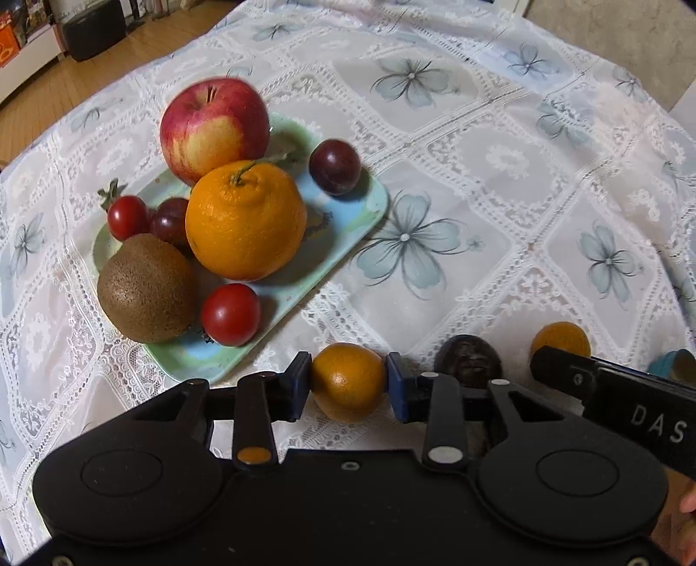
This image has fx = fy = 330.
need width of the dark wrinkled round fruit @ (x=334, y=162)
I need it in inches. Around 1.4 in across.
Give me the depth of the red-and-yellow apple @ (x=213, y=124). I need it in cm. About 15.4 cm from the camera.
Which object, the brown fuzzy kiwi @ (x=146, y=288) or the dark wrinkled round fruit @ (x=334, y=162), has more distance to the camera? It's the dark wrinkled round fruit.
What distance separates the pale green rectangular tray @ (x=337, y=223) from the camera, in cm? The depth is 21.2 cm.
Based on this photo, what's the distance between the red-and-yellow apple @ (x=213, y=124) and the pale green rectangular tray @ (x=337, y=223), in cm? Just about 10.2 cm.
